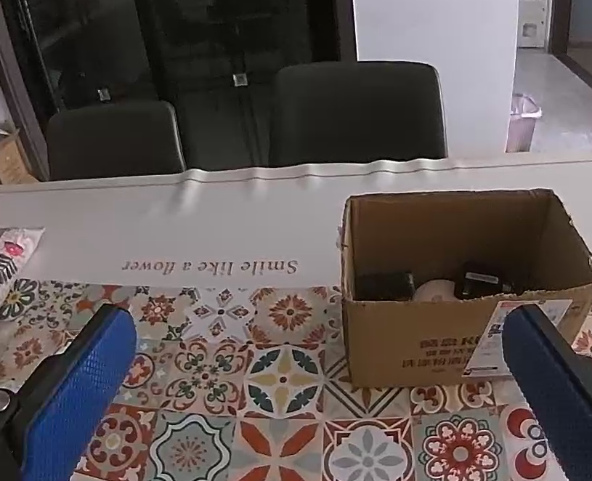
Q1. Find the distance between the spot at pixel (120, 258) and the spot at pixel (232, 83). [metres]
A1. Looks like 1.201 metres.

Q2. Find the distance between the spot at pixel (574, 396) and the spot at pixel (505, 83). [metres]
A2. Looks like 1.696 metres.

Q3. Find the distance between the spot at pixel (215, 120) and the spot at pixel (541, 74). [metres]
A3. Looks like 2.476 metres.

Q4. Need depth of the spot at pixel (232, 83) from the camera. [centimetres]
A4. 168.5 centimetres or so.

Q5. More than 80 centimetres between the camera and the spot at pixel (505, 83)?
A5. yes

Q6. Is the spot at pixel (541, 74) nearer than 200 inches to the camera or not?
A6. yes

